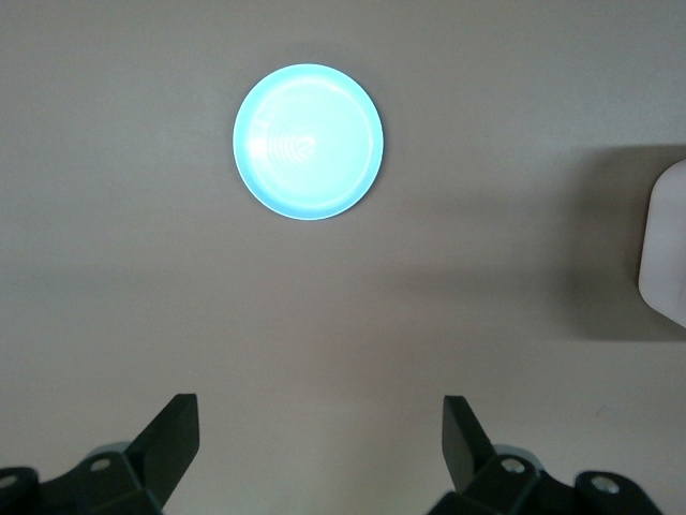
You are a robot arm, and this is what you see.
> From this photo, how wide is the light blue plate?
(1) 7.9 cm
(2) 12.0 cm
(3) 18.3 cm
3
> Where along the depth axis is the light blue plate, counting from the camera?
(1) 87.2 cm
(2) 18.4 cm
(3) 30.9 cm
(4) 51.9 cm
4
